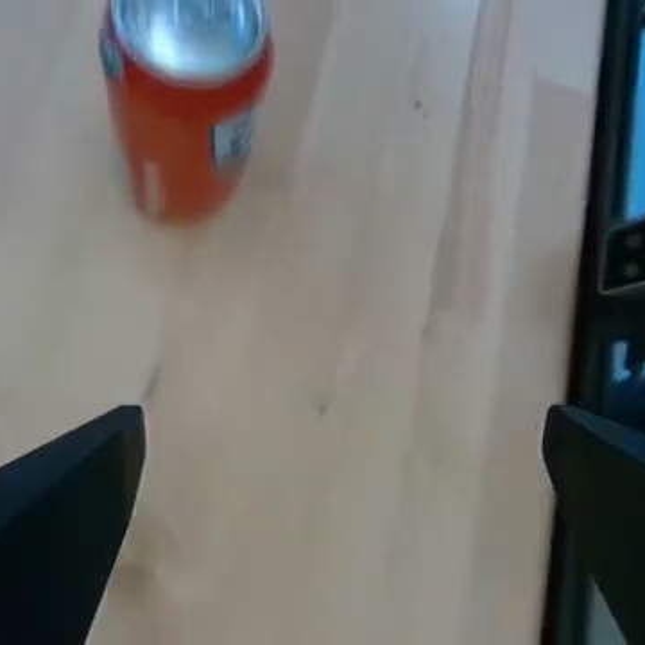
(1) The silver lid at (194,38) is the target. How far do I shift sideways and vertically to align?
a: left 4 cm; down 8 cm
b: right 4 cm; down 8 cm
c: left 4 cm; up 8 cm
d: right 4 cm; up 8 cm
Solution: c
(2) Along the approach axis, how far is the silver lid at (194,38) ahead of the jaws?
a: 27 cm
b: 13 cm
Solution: b
